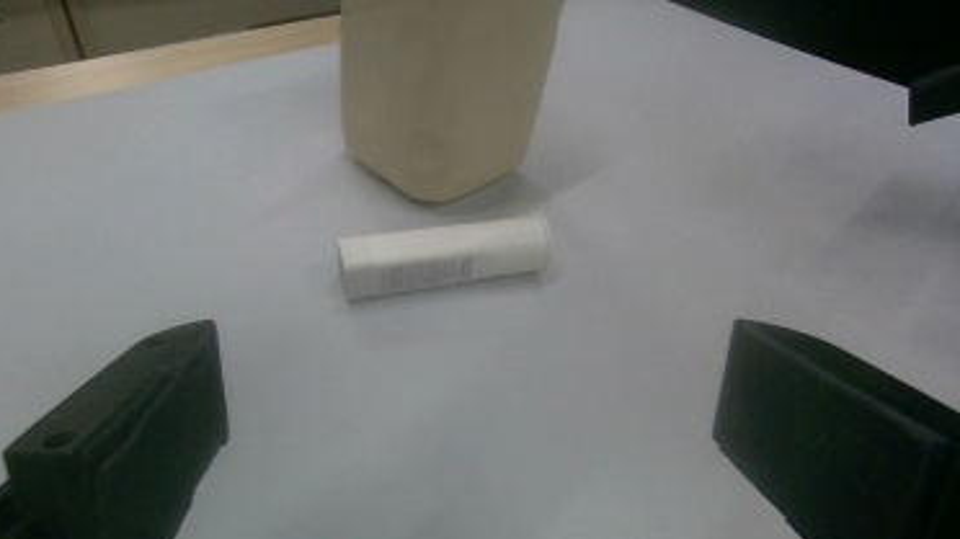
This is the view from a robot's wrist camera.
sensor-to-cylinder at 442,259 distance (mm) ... 225
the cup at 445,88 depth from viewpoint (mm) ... 228
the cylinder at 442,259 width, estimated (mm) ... 23
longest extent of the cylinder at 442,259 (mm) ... 88
